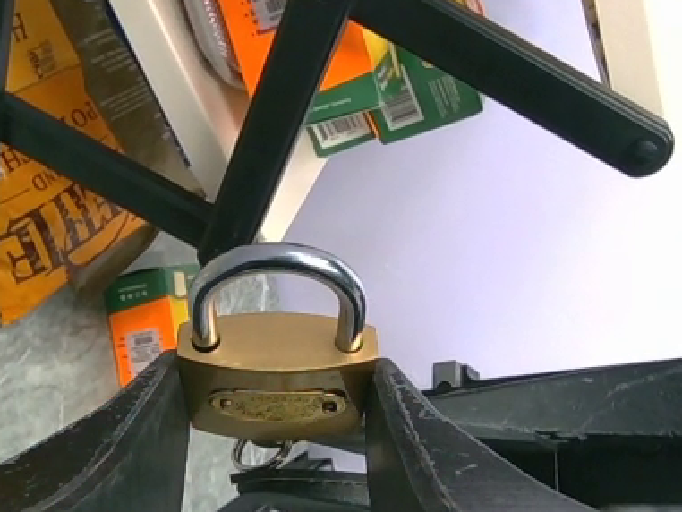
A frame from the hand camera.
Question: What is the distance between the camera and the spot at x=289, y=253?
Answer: roughly 108 millimetres

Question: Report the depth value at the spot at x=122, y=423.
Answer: roughly 98 millimetres

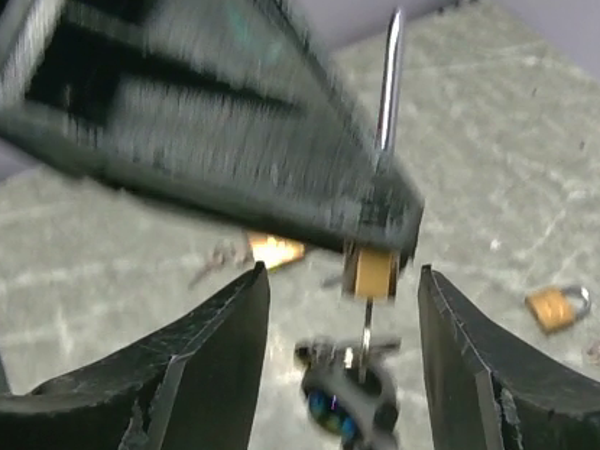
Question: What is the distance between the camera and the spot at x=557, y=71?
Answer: roughly 682 millimetres

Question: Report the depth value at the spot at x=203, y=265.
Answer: roughly 548 millimetres

